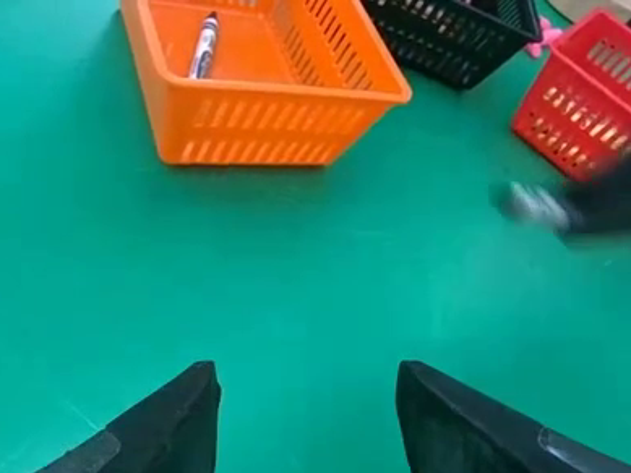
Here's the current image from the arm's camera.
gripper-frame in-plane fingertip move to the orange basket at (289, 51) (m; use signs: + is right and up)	(0.01, 0.08)
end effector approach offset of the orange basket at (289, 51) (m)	0.23
